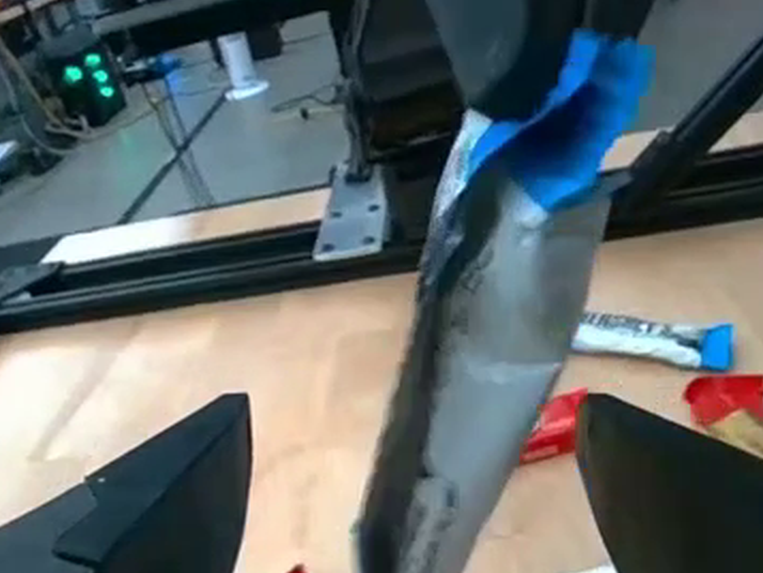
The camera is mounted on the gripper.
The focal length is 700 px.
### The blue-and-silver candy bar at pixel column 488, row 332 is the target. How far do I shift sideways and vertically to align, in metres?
0.003 to the right; 0.030 up

